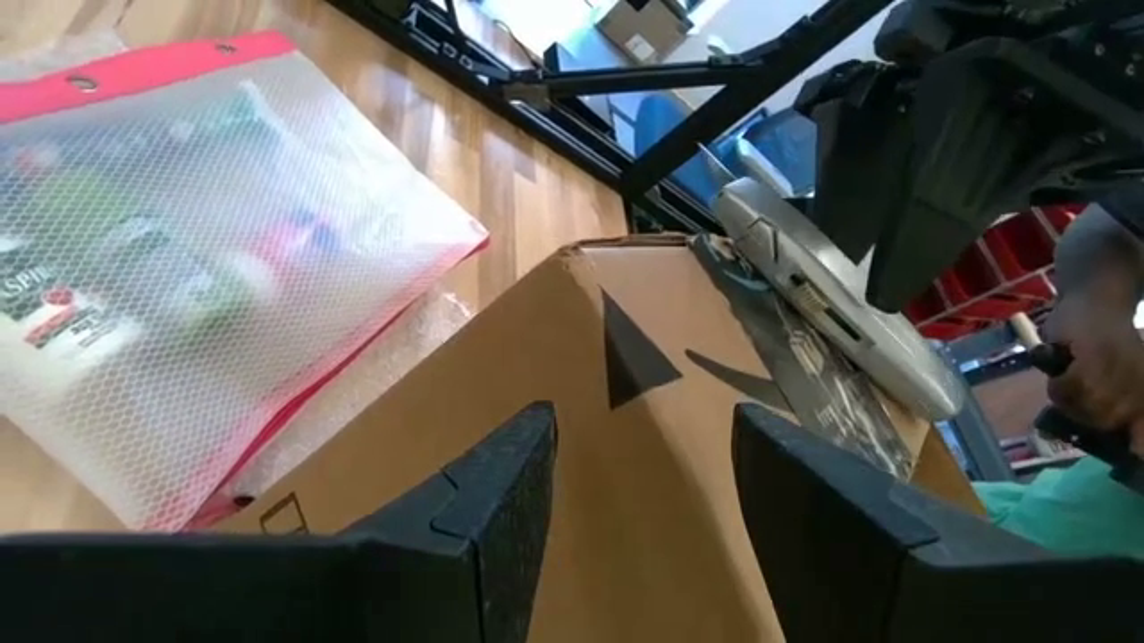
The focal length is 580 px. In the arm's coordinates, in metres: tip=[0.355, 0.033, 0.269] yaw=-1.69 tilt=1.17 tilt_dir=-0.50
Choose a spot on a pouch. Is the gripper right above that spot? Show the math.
Pouch: at (197, 268)
Going straight down, the gripper lands at: (566, 461)
Gap right in the picture ≈ -0.083 m
Gap up in the picture ≈ 0.166 m
Picture right, in the arm's axes = (cos(yaw), sin(yaw)) = (cos(-1.69), sin(-1.69)) = (-0.119, -0.993)
Picture up, in the arm's axes = (-sin(yaw), cos(yaw)) = (0.993, -0.119)
Move = gap right × picture right + gap up × picture up = -0.083 × (-0.119, -0.993) + 0.166 × (0.993, -0.119) = (0.175, 0.063) m
Goal = tip + move = (0.355, 0.033) + (0.175, 0.063) = (0.530, 0.096) m
Distance to move = √(0.175² + 0.063²) = 0.186 m
Lined up (within 0.02 m)? 0.186 ≥ 0.02, so no
